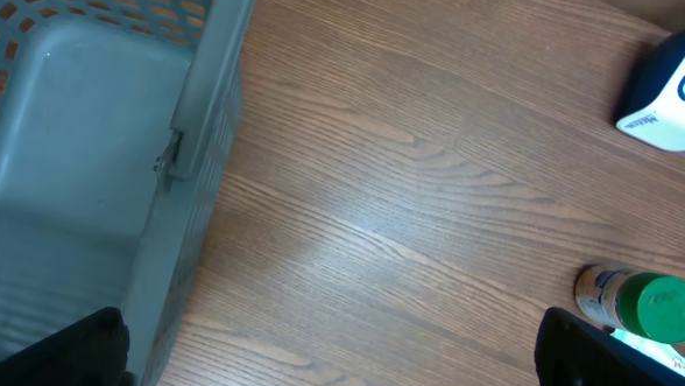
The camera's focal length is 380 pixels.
need to line up on the basket seen at (91, 85), how much each way
A rough figure will do.
left 24 centimeters, up 0 centimeters
Give the lateral move that would center the gripper on the round lid seen at (652, 296). A rough figure will do.
right 33 centimeters
How much farther forward along the gripper's axis is the round lid seen at (652, 296) than the fingertips? A rough figure will do.
about 21 centimeters
Question for the scene: gripper goes 50 centimeters ahead in its facing direction — is the basket seen at (91, 85) still beyond it?
no
